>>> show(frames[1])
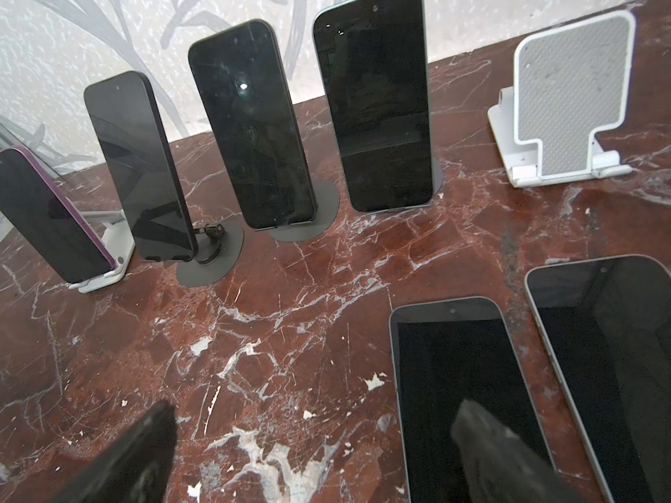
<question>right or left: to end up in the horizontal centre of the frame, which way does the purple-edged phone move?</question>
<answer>right</answer>
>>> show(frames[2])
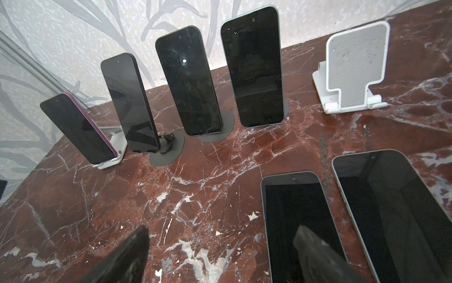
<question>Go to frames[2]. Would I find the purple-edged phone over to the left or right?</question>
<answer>left</answer>
